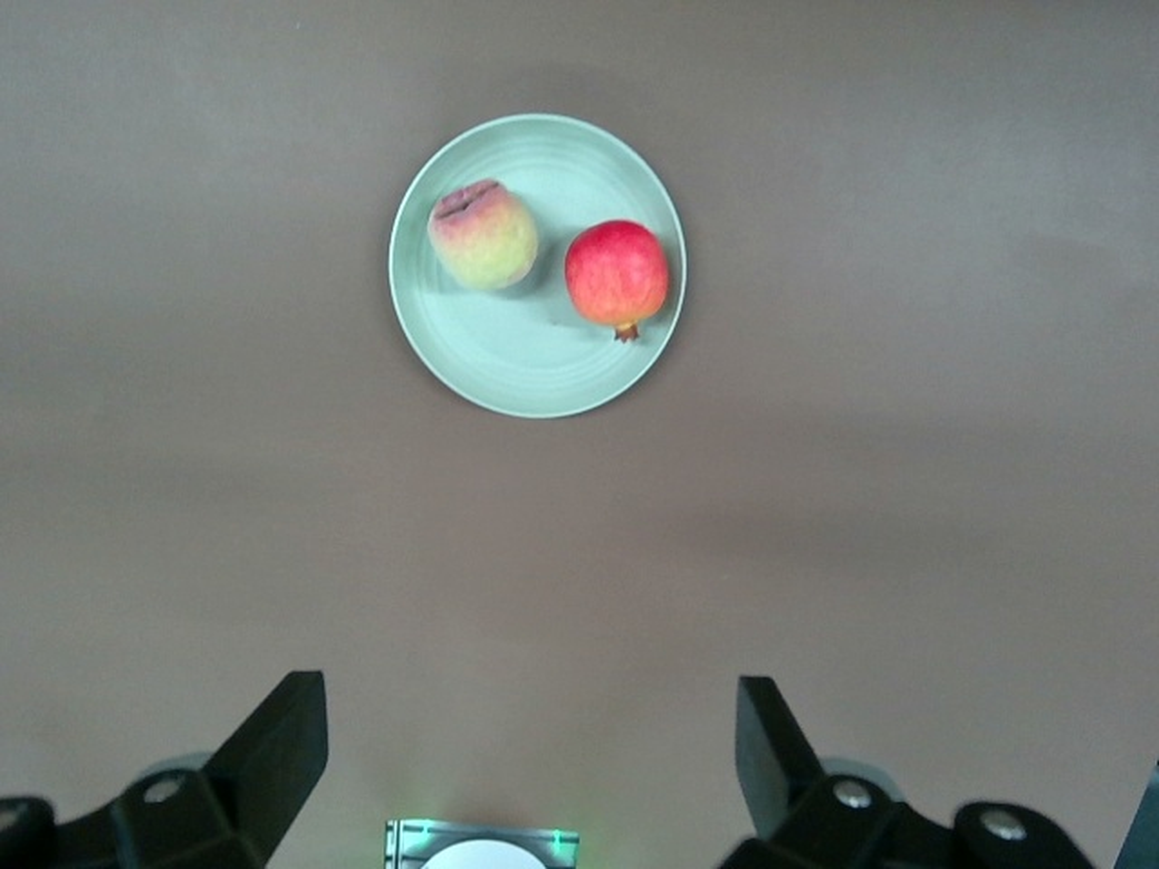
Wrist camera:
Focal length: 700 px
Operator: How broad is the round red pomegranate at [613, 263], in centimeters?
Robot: 7.9 cm
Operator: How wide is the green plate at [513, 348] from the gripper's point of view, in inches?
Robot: 8.9 in
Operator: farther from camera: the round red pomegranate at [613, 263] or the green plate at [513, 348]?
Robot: The green plate
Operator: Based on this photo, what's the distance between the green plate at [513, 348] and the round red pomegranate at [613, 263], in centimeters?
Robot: 12.4 cm
